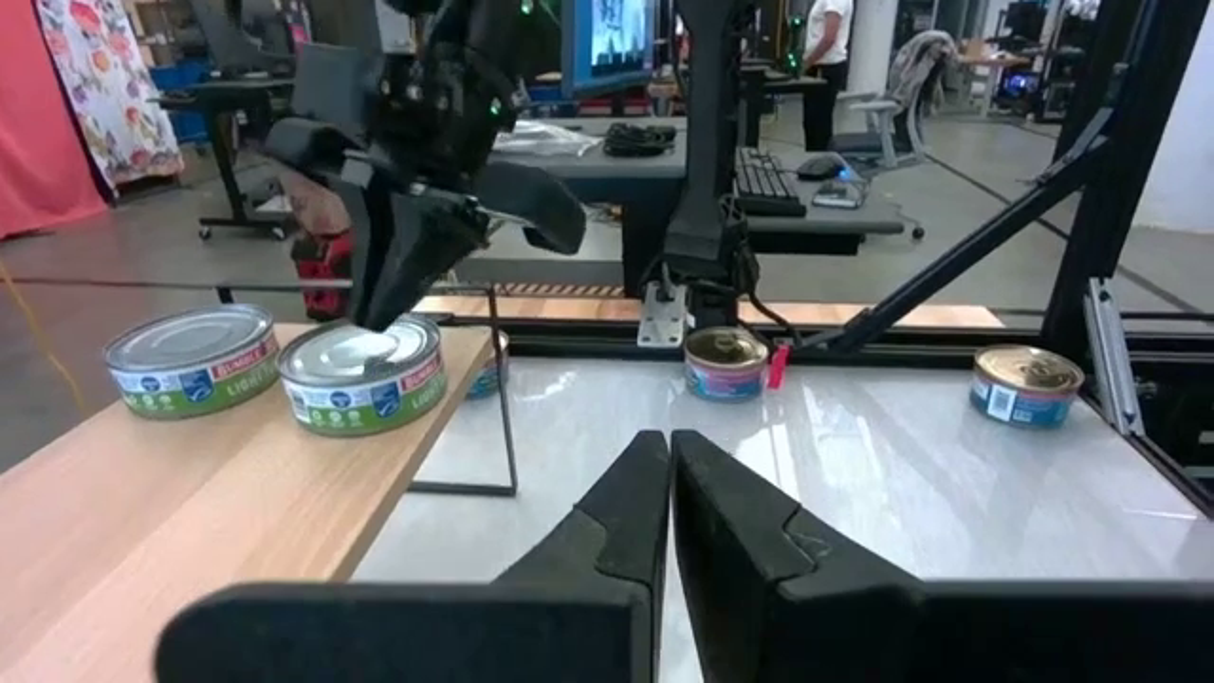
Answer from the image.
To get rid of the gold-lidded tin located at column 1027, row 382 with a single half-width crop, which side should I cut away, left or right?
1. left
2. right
2
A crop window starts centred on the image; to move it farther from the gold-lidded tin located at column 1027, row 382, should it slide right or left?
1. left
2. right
1
